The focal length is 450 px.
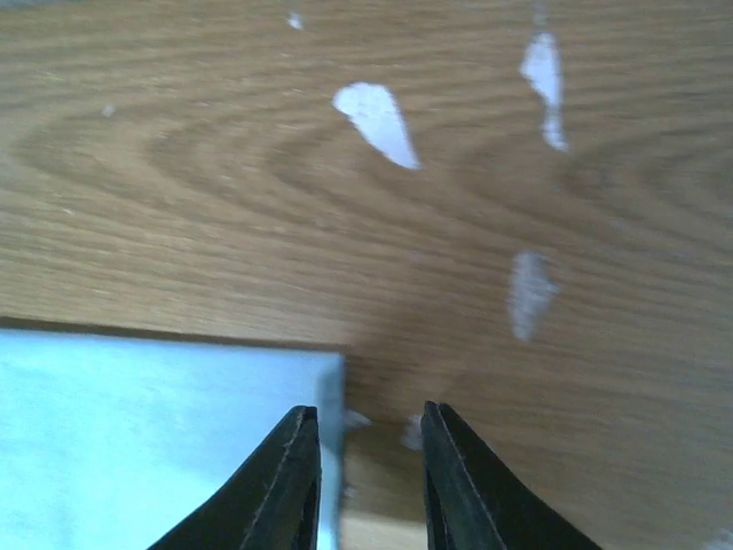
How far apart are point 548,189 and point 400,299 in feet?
0.124

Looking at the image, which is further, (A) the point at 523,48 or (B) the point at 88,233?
(B) the point at 88,233

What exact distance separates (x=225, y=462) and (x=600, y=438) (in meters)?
0.086

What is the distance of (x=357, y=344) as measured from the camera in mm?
100

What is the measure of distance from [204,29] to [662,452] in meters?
0.134

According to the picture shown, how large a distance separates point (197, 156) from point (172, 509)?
8.8 centimetres

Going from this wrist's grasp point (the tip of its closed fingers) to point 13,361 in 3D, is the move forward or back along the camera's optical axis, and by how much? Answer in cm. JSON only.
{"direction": "forward", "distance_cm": 2.2}

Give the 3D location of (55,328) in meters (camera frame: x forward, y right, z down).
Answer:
(0.114, -0.081, 0.013)

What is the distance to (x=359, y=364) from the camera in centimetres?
10.1

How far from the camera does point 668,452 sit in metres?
0.091

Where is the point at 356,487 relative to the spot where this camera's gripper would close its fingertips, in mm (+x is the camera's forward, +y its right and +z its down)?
(8, -3, 16)

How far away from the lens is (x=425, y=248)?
96mm

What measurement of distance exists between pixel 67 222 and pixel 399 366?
8.9 cm

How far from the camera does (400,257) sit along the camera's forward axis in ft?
0.317

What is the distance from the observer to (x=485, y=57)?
0.294ft

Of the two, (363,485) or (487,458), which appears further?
(363,485)

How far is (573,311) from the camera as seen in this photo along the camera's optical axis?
3.60 inches

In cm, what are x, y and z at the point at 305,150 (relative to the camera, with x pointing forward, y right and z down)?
(9.8, -1.4, -2.8)

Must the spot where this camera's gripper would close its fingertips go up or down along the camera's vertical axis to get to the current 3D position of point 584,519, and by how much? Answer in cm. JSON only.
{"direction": "down", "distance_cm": 1.9}

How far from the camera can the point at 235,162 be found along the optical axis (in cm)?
10.1

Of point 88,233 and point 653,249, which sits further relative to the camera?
point 88,233

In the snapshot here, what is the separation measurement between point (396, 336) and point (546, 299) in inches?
1.27

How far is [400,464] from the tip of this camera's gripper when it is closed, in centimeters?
1.3

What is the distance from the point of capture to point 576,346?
0.302 ft

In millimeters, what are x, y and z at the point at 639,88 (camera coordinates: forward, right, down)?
(85, 52, -36)
